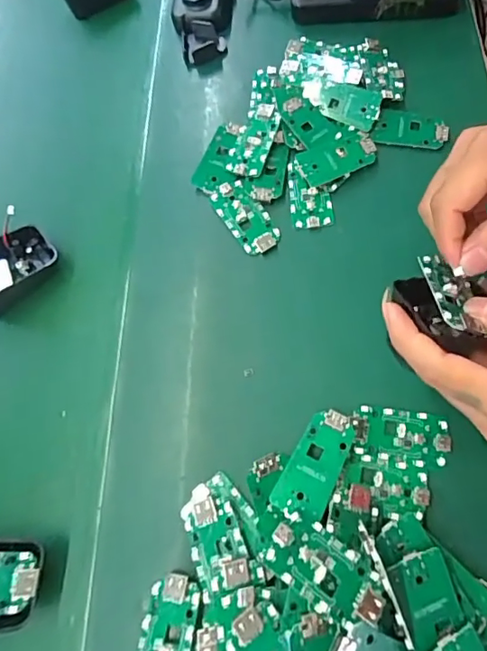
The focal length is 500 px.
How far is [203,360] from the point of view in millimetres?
362

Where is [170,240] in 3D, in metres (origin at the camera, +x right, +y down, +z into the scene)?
(-0.050, -0.072, 0.399)

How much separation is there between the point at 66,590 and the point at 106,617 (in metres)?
0.036

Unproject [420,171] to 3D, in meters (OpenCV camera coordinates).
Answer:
(0.145, -0.127, 0.370)

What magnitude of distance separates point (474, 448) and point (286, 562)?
5.12 inches

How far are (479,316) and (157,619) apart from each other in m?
0.243

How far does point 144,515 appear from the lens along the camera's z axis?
348 mm

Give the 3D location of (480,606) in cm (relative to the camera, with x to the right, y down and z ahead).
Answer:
(13.3, 14.6, 29.1)

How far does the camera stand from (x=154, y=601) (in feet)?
1.091

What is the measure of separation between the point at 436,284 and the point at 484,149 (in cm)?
7.9

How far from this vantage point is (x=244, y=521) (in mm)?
331

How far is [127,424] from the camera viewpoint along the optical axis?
0.363 metres

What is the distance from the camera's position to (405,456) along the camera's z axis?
1.062 ft

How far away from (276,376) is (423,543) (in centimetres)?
12.9

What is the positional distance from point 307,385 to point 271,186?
0.152 m

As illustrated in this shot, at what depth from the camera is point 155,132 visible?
429 millimetres

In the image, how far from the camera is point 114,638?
333 millimetres

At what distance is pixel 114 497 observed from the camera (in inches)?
13.93
